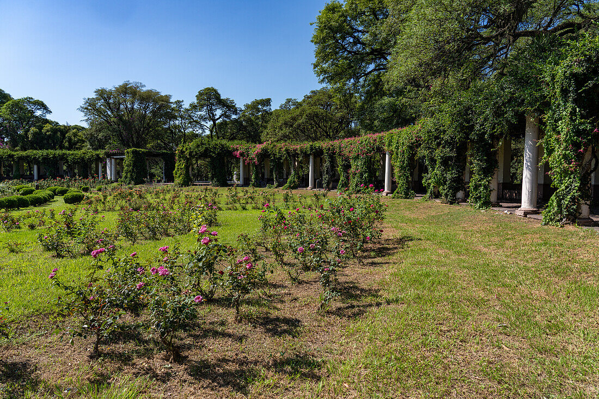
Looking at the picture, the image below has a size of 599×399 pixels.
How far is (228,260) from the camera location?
484 cm

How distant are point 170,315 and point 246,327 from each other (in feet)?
3.44

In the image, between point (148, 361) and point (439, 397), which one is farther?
point (148, 361)

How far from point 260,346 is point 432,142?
12.0 m

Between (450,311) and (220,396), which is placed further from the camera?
(450,311)

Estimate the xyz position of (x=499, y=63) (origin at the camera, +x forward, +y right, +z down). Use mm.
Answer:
(12133, 7926, -5370)

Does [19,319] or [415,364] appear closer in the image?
[415,364]

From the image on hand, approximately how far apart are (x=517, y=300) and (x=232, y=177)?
144 feet

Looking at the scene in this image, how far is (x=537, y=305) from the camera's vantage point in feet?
11.9

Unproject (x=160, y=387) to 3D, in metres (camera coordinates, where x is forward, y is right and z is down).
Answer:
(2.42, -1.10, 1.49)

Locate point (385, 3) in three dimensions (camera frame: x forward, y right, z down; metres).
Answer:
(21.48, 6.01, -13.75)

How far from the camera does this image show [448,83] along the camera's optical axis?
12.9 metres

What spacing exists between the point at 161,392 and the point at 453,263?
463 centimetres

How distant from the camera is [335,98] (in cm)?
3119

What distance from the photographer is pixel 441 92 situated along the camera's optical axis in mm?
13312

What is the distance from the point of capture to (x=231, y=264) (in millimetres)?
3887

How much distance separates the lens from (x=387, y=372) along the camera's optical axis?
259 cm

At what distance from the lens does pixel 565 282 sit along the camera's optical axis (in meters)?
4.17

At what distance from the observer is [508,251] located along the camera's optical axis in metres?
5.63

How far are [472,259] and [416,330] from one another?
2.82 m

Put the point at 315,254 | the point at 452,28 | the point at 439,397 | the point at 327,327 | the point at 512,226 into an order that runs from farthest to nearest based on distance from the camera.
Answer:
the point at 452,28 > the point at 512,226 > the point at 315,254 > the point at 327,327 > the point at 439,397

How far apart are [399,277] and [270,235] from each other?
3.04 m

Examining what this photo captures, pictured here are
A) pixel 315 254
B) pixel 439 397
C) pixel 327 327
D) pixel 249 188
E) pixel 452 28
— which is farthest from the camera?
pixel 249 188
